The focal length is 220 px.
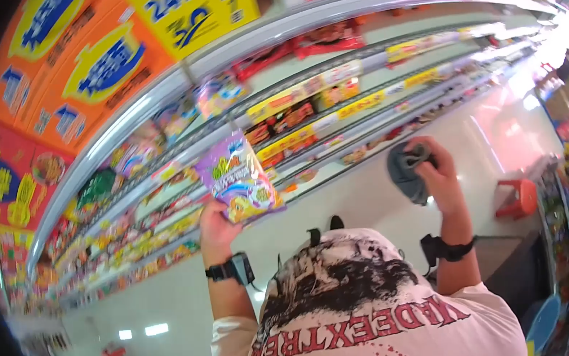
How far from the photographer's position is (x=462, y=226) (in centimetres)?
28.1

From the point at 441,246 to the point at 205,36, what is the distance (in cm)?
54.5

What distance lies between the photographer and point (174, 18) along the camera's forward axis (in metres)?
0.212

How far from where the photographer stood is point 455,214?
0.928ft

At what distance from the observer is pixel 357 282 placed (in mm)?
309

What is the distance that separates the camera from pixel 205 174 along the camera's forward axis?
406 mm

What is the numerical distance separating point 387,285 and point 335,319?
0.319ft

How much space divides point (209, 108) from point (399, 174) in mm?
408

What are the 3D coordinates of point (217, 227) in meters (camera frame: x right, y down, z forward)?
(-0.140, 0.102, 0.439)

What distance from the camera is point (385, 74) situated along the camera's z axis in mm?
669

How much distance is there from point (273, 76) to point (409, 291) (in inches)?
19.00

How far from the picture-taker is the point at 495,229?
1.668 m

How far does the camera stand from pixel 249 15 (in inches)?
10.39

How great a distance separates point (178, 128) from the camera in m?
0.476

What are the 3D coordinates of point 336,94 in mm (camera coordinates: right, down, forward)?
(156, -257, 633)

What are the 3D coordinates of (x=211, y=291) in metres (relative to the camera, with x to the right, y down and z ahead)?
(-0.161, 0.238, 0.411)
